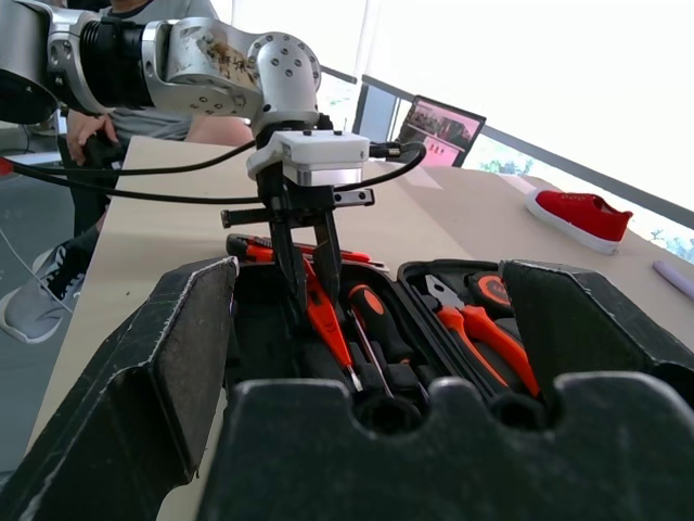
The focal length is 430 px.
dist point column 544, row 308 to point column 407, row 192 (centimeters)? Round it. It's about 58 cm.
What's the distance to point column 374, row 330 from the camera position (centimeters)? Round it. 30 cm from the camera.
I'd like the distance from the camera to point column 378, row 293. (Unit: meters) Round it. 0.35 m, roughly.
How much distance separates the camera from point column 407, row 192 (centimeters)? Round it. The depth is 65 cm.
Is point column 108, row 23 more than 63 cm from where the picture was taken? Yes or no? No.
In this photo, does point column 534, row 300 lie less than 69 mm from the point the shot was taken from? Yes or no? No.
